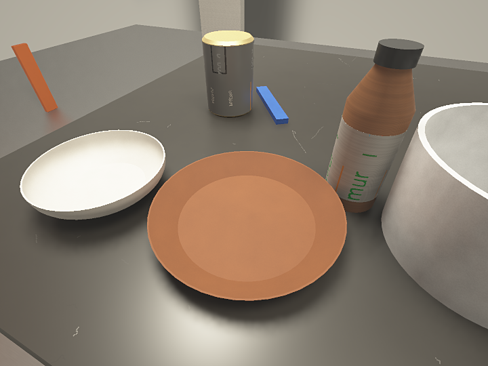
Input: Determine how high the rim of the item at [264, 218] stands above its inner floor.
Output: 0.7 inches
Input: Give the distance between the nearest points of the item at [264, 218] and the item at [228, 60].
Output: 4.9 inches
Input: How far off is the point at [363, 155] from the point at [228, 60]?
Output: 9.2 inches
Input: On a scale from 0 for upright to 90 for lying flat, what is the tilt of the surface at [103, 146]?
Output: 42 deg
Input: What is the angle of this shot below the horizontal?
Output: 41 deg
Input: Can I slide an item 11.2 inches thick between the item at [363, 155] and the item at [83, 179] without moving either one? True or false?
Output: false
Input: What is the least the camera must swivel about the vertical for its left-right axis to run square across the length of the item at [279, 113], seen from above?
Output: 11 deg
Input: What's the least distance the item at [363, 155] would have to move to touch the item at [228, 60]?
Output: 7.3 inches
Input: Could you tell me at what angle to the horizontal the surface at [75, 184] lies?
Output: 1 deg
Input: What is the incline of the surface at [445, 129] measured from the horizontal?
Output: 88 deg
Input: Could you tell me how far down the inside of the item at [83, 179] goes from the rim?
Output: 1.2 inches
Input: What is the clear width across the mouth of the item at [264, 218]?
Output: 6.9 inches
